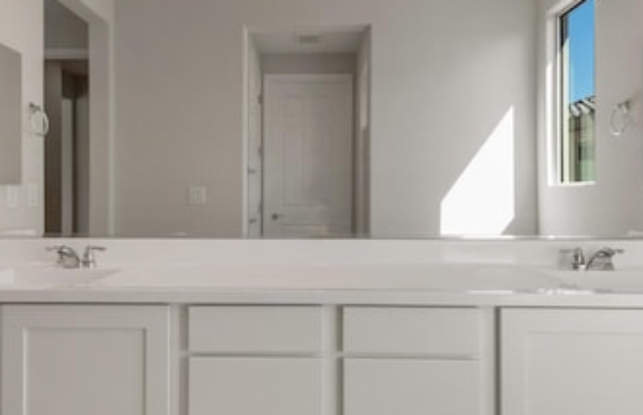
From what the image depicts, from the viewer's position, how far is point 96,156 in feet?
6.98

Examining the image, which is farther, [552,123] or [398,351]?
[552,123]

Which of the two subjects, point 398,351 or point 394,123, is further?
point 394,123

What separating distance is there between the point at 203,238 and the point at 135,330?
589mm

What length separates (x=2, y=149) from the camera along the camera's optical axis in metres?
2.15

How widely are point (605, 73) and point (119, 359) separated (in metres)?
1.89

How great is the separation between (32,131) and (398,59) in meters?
1.39

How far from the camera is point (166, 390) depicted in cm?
160

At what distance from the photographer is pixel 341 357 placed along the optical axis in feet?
5.33

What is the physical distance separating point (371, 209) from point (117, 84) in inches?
40.9

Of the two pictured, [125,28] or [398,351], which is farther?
[125,28]

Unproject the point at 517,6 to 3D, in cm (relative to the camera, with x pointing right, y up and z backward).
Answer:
(69, 72, -209)

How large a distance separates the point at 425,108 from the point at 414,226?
1.42ft

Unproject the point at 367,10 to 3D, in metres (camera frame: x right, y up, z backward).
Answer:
(0.16, 0.71, -2.10)

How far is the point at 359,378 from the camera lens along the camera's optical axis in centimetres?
162

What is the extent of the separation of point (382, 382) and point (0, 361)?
1.06 meters

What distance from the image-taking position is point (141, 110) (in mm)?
2107

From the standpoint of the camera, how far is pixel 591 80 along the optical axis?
2121 millimetres

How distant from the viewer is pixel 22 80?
214 centimetres

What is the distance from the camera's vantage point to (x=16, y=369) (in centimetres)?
158

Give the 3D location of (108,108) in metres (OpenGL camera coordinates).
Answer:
(-0.79, 0.37, -2.11)
